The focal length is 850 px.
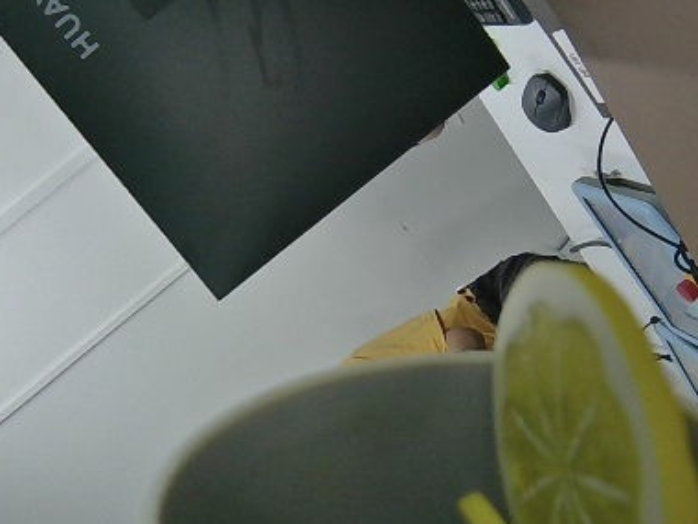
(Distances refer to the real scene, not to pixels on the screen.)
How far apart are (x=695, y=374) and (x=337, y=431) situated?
1.300m

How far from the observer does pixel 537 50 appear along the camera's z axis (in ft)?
3.404

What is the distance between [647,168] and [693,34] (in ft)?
0.703

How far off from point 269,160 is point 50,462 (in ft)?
7.438

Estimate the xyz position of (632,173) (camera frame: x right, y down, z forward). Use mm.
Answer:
(356, -111, 1052)

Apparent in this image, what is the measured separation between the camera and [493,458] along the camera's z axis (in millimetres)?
153

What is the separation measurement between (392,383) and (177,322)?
256.4 centimetres

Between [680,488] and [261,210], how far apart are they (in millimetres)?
600

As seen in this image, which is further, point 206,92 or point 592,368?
point 206,92

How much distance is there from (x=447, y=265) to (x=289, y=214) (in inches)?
84.93

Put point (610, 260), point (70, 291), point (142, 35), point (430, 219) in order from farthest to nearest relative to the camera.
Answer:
1. point (430, 219)
2. point (70, 291)
3. point (610, 260)
4. point (142, 35)

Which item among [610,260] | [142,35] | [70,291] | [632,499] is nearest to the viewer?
[632,499]

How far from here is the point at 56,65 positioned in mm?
695

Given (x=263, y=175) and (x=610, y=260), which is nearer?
(x=263, y=175)

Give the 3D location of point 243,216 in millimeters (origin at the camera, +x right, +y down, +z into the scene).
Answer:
(-85, -37, 695)

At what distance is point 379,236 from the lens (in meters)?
2.746

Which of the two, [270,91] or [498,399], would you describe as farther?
[270,91]

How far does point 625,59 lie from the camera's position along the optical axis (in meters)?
0.605

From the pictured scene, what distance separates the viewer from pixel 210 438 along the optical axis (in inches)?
5.34

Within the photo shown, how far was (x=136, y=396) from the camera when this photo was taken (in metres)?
2.682

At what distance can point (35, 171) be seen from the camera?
2.458 m

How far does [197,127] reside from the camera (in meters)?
0.693

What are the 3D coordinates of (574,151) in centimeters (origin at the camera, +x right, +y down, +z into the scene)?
(31.6, -15.5, 118.3)
